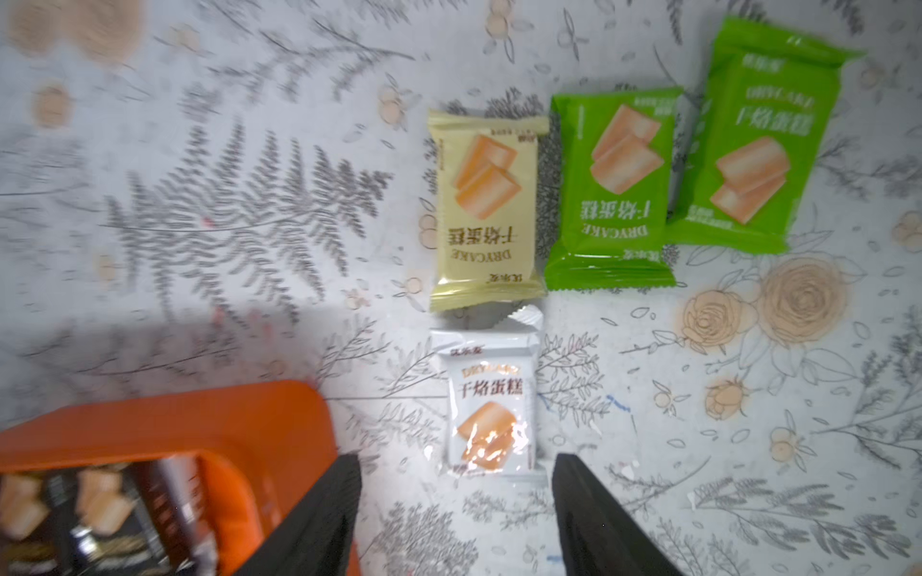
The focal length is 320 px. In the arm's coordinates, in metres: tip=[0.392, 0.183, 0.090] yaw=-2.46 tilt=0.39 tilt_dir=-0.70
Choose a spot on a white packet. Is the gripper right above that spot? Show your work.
White packet: at (488, 361)
Where the gripper would land: (467, 393)
Gap right in the picture ≈ 0.009 m
Gap up in the picture ≈ 0.014 m
Picture right, in the arm's axes = (cos(yaw), sin(yaw)) = (cos(-2.46), sin(-2.46)) = (-0.777, -0.630)
Picture up, in the arm's axes = (-sin(yaw), cos(yaw)) = (0.630, -0.777)
Move = gap right × picture right + gap up × picture up = 0.009 × (-0.777, -0.630) + 0.014 × (0.630, -0.777) = (0.002, -0.017) m
Goal = tip + move = (0.392, 0.183) + (0.002, -0.017) = (0.394, 0.166) m
Distance to move = √(0.002² + (-0.017)²) = 0.017 m
Lined up (within 0.02 m)? 0.017 < 0.02, so yes
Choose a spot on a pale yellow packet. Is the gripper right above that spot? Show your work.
Pale yellow packet: at (488, 149)
Where the gripper would land: (467, 393)
Gap right in the picture ≈ 0.007 m
Gap up in the picture ≈ 0.104 m
Picture right, in the arm's axes = (cos(yaw), sin(yaw)) = (cos(-2.46), sin(-2.46)) = (-0.777, -0.630)
Picture up, in the arm's axes = (-sin(yaw), cos(yaw)) = (0.630, -0.777)
Move = gap right × picture right + gap up × picture up = 0.007 × (-0.777, -0.630) + 0.104 × (0.630, -0.777) = (0.060, -0.085) m
Goal = tip + move = (0.392, 0.183) + (0.060, -0.085) = (0.452, 0.098) m
Distance to move = √(0.060² + (-0.085)²) = 0.104 m
Lined up (within 0.02 m)? 0.104 ≥ 0.02, so no
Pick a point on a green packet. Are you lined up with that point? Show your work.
Green packet: at (773, 77)
Where the gripper would land: (467, 393)
Gap right in the picture ≈ 0.121 m
Gap up in the picture ≈ 0.128 m
Picture right, in the arm's axes = (cos(yaw), sin(yaw)) = (cos(-2.46), sin(-2.46)) = (-0.777, -0.630)
Picture up, in the arm's axes = (-sin(yaw), cos(yaw)) = (0.630, -0.777)
Move = gap right × picture right + gap up × picture up = 0.121 × (-0.777, -0.630) + 0.128 × (0.630, -0.777) = (-0.013, -0.176) m
Goal = tip + move = (0.392, 0.183) + (-0.013, -0.176) = (0.379, 0.007) m
Distance to move = √((-0.013)² + (-0.176)²) = 0.176 m
Lined up (within 0.02 m)? 0.176 ≥ 0.02, so no
